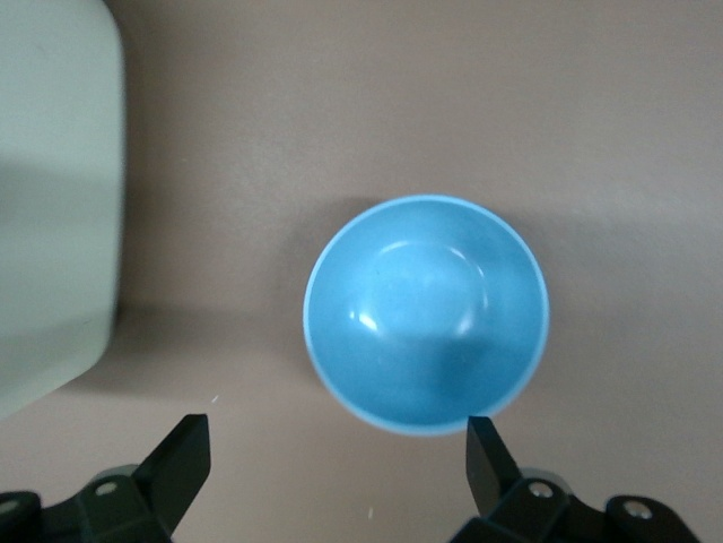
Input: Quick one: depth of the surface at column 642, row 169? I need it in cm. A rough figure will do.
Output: Maybe 28 centimetres.
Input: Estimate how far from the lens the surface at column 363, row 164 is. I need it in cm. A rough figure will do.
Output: Looks like 28 centimetres.
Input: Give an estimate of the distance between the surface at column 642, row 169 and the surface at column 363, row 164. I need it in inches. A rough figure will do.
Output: It comes to 7 inches.
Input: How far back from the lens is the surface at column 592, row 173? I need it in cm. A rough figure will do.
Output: Depth: 28 centimetres.
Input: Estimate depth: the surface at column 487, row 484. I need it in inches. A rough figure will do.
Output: Maybe 5 inches.
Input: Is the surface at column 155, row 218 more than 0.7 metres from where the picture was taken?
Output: no
